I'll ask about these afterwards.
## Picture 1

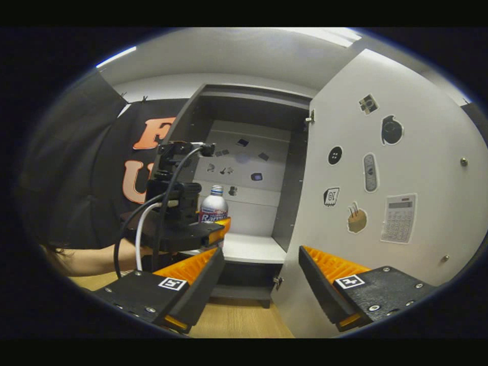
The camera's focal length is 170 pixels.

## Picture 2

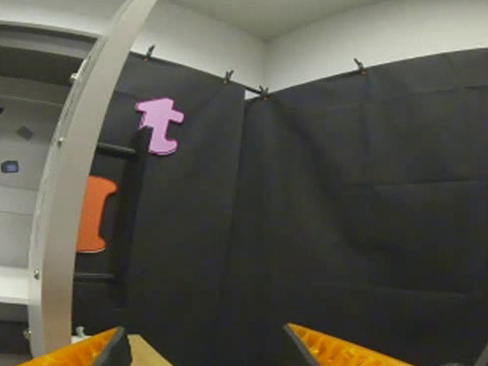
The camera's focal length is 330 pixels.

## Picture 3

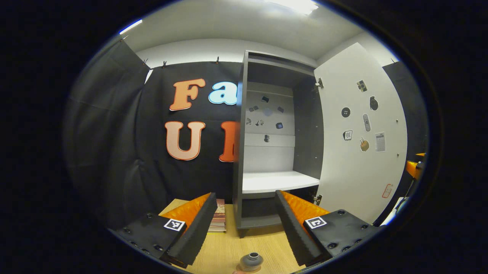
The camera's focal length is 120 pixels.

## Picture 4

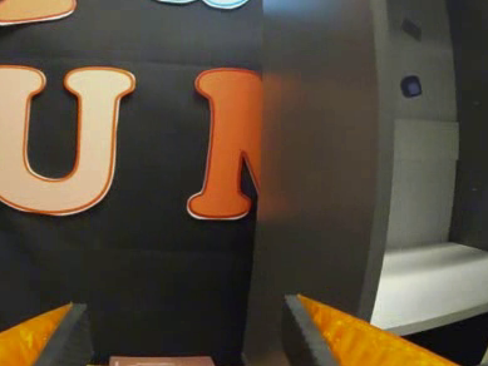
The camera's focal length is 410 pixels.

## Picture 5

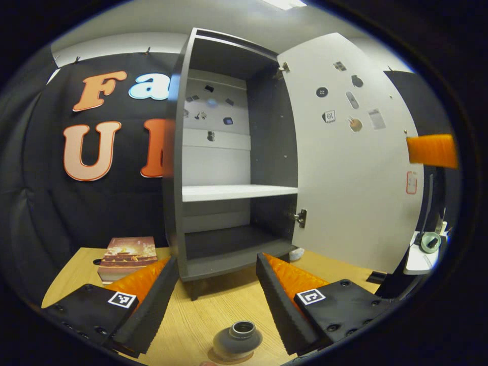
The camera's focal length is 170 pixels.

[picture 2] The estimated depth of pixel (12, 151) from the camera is 0.649 metres.
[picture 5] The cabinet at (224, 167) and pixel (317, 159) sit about 0.353 metres from each other.
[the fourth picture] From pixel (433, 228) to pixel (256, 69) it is 0.458 metres.
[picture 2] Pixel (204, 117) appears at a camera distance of 1.352 metres.
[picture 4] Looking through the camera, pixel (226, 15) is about 0.693 metres away.
